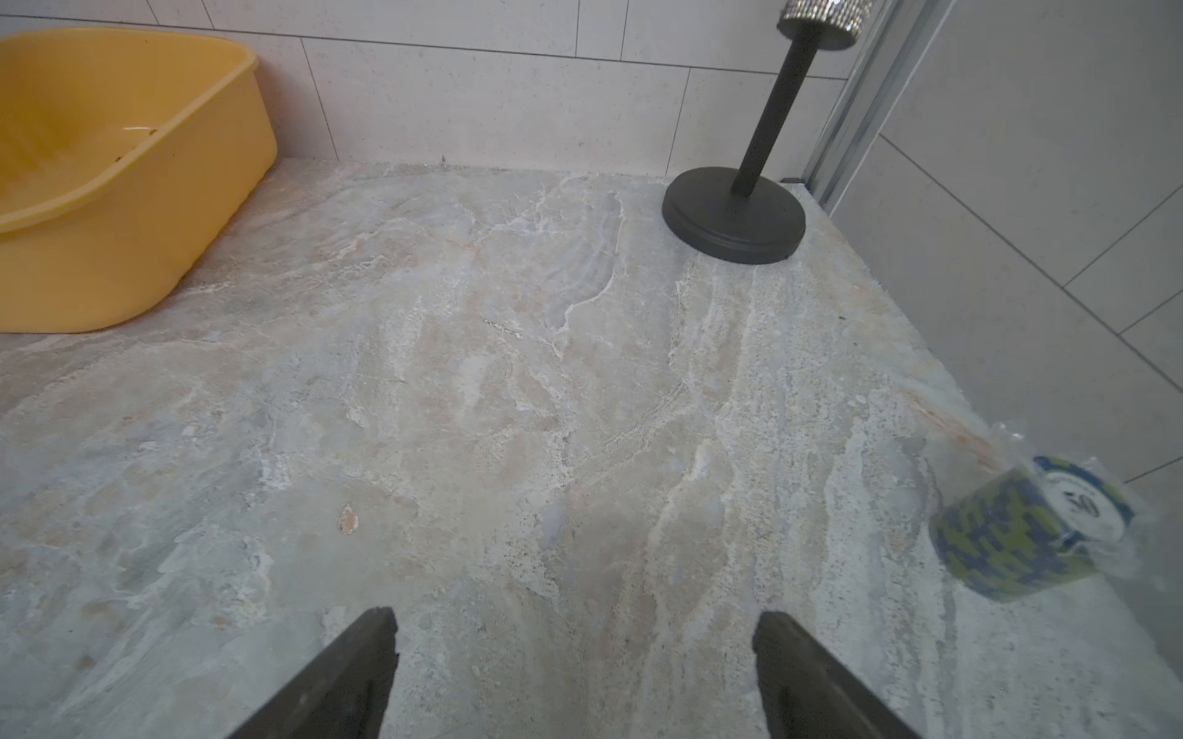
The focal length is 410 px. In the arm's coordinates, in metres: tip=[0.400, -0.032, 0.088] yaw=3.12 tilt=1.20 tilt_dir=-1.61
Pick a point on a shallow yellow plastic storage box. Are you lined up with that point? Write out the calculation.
Shallow yellow plastic storage box: pixel (187, 160)
Where the gripper would land if lowered straight down: (564, 687)
Offset right in the image ≈ -0.238 m
Offset up in the image ≈ 0.237 m
Image right, in the arm's axes = (cos(yaw), sin(yaw)) = (cos(3.12), sin(3.12)) = (-1.000, 0.022)
Image up, in the arm's axes = (-sin(yaw), cos(yaw)) = (-0.022, -1.000)
Move = offset right * image right + offset up * image up = -0.238 * (-1.000, 0.022) + 0.237 * (-0.022, -1.000) = (0.233, -0.242) m
Target = tip + move = (0.400, -0.032) + (0.233, -0.242) = (0.633, -0.274) m
Distance to move = sqrt(0.233^2 + (-0.242)^2) = 0.336 m
Lined up (within 0.02 m)? 0.336 >= 0.02, so no
